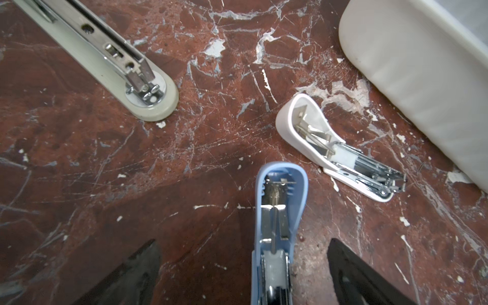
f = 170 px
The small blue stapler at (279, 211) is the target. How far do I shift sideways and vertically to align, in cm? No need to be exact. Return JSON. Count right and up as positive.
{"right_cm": 2, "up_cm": 1}
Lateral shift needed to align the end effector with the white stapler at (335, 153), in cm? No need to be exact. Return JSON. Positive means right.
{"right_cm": 7}
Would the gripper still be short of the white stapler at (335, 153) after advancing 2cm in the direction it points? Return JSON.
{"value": true}
